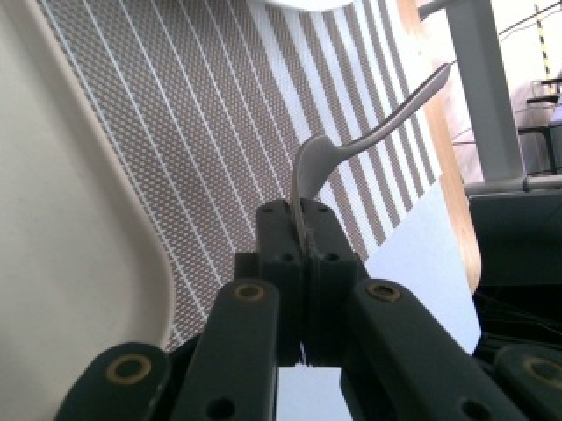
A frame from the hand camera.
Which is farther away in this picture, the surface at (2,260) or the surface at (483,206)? the surface at (483,206)
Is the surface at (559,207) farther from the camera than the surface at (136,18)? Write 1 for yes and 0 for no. 1
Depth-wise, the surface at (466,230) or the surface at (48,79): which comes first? the surface at (48,79)
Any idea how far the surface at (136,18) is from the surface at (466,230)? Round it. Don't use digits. thirty-six centimetres
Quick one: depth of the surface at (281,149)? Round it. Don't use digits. nineteen centimetres
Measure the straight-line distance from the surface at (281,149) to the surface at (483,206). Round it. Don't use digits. two hundred twenty-five centimetres
